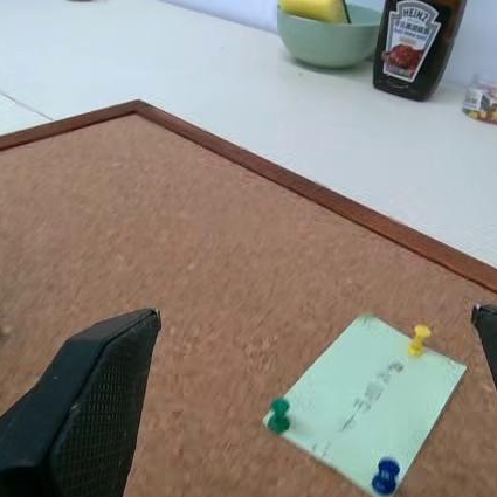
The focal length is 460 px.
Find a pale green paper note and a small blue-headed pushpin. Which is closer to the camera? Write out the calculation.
Pale green paper note: pixel (366, 404), depth ≈ 17.4 cm
Small blue-headed pushpin: pixel (385, 480), depth ≈ 14.9 cm
Comparison: 14.9 < 17.4
Answer: small blue-headed pushpin
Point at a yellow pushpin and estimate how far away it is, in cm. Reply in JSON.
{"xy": [421, 330], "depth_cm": 19.3}
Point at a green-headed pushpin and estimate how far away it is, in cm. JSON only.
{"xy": [278, 423], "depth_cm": 16.3}
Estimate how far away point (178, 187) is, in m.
0.286
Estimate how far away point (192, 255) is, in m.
0.235
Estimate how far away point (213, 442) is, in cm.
15.8
